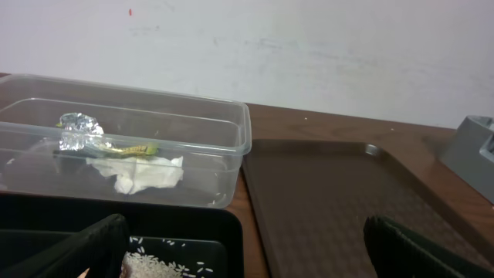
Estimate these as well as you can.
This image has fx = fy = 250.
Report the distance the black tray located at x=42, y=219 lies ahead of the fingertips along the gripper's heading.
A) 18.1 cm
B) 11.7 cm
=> B) 11.7 cm
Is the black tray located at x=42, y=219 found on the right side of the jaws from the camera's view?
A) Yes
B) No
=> B) No
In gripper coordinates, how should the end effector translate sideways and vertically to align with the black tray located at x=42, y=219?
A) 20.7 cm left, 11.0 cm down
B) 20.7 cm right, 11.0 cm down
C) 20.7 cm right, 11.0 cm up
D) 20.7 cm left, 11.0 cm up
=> A) 20.7 cm left, 11.0 cm down
